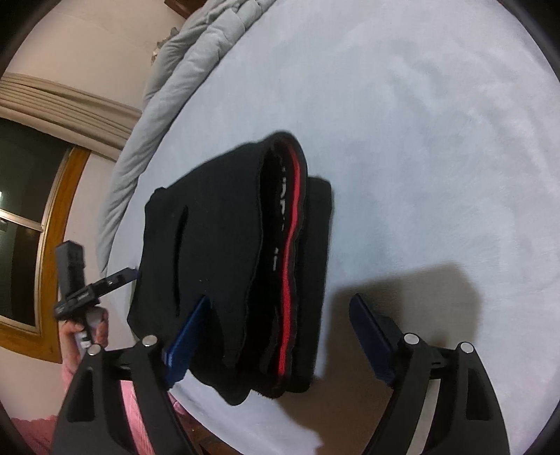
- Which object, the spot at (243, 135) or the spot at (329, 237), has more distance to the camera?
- The spot at (243, 135)
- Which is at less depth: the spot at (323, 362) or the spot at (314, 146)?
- The spot at (323, 362)
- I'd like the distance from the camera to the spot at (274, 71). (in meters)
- 0.272 metres
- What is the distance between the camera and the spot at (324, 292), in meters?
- 0.135 metres
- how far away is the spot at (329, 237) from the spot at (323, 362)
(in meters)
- 0.084 metres
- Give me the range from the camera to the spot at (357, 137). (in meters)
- 0.149 metres
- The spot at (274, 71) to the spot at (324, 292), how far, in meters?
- 0.334 metres
